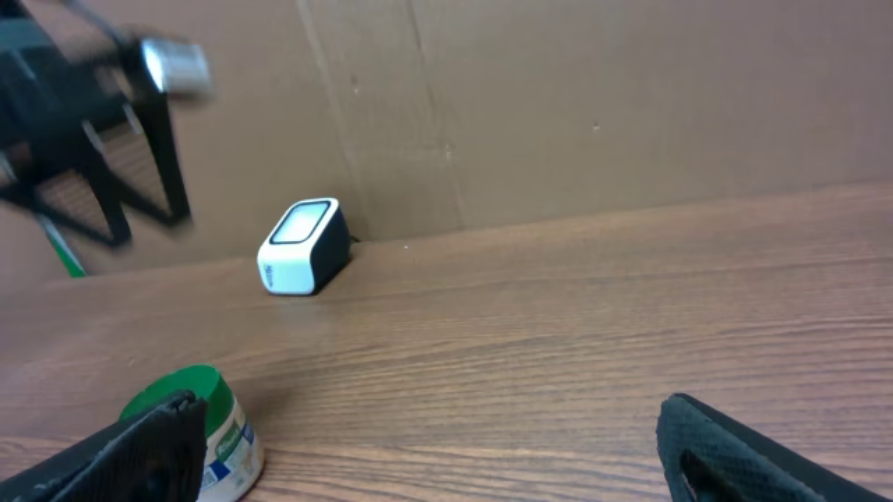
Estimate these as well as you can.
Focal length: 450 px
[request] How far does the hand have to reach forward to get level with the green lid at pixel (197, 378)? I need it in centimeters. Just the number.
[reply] 17.5
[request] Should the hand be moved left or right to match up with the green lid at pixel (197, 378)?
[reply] left
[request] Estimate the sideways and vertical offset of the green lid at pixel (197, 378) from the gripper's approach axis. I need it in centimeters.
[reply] left: 17.2, down: 14.1
